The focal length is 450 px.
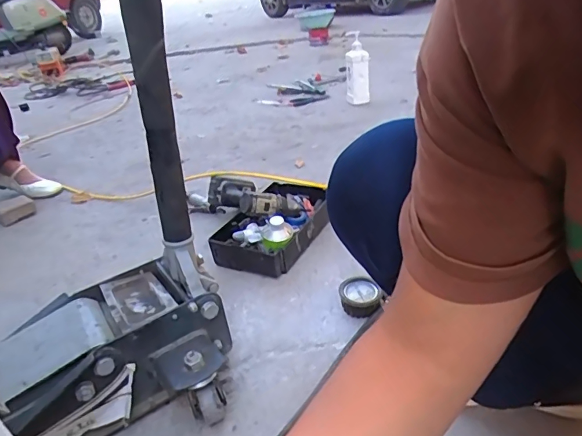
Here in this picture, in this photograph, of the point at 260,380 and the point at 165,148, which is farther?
the point at 260,380

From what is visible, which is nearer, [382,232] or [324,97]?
[382,232]

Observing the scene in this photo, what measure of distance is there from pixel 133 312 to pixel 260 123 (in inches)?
48.14

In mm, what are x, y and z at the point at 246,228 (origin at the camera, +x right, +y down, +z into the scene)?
(-98, 23, 1000)

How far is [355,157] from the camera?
0.411 meters

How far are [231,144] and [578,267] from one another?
1.476m

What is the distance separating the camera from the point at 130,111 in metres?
2.260

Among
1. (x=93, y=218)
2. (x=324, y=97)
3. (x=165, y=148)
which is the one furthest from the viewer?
(x=324, y=97)

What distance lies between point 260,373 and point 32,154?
161.4 cm

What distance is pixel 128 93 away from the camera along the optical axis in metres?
2.536

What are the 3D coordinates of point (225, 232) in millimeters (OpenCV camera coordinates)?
(-148, 32, 1012)

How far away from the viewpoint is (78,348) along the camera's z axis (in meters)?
0.622

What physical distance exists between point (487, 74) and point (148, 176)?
1.368m

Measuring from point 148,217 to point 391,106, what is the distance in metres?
1.033

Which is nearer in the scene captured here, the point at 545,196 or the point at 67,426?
the point at 545,196

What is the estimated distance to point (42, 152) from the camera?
6.124 ft

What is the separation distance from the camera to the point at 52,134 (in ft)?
6.601

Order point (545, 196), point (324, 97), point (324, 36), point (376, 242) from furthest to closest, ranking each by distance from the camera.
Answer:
point (324, 36) → point (324, 97) → point (376, 242) → point (545, 196)

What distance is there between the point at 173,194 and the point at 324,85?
1567 mm

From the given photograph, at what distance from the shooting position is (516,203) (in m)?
0.255

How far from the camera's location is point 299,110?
5.915 ft

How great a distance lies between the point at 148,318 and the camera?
664mm

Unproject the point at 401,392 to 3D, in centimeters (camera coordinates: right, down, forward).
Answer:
(7.8, 12.3, 31.6)
